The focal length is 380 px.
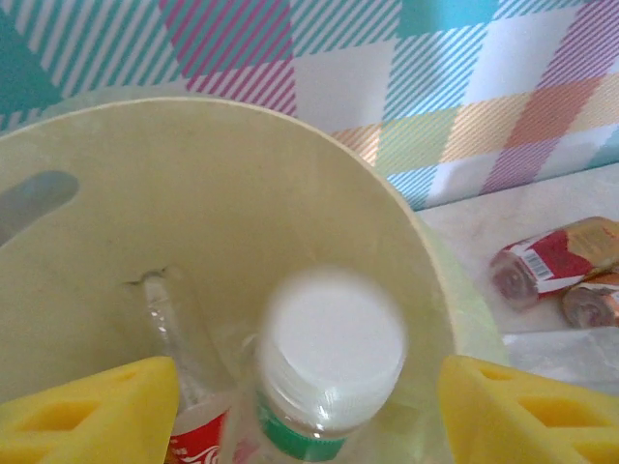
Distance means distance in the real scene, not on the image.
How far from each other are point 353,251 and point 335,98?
18.7 cm

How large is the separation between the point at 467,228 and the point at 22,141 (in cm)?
48.2

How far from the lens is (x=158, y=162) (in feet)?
0.766

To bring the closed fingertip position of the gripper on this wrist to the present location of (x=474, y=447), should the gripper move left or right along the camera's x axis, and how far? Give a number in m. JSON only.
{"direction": "right", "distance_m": 0.034}

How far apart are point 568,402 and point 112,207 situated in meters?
0.257

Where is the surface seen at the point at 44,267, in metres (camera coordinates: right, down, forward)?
(-0.167, 0.022, 0.242)

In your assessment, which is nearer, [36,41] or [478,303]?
[478,303]

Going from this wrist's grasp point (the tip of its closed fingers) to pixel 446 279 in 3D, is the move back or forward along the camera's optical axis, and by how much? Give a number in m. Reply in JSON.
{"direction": "forward", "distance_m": 0.048}

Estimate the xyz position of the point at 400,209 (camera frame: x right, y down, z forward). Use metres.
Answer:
(0.041, -0.010, 0.161)

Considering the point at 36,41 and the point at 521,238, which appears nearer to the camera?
the point at 36,41

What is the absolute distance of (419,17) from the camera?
0.301 metres

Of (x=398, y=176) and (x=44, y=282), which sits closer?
(x=44, y=282)

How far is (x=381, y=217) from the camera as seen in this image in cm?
17.6

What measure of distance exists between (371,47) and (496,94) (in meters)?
0.168

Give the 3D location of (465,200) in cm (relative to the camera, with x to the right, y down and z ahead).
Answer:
(22.7, -4.6, 53.1)

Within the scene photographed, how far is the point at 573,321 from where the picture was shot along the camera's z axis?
41.8cm

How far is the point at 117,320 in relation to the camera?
29.8 centimetres

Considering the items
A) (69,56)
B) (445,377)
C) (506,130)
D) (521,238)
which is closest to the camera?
(445,377)

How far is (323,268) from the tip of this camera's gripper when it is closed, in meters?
0.158

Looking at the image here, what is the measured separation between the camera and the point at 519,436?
0.198ft

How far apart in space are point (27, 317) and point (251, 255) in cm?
15.1

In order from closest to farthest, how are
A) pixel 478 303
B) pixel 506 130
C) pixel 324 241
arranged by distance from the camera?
1. pixel 478 303
2. pixel 324 241
3. pixel 506 130

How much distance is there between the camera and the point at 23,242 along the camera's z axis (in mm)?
226

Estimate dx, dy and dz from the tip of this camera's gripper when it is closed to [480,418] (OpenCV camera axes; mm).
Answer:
(34, 1, -19)

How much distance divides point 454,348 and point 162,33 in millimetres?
265

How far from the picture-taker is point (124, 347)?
30.9 centimetres

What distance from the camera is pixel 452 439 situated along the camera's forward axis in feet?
0.284
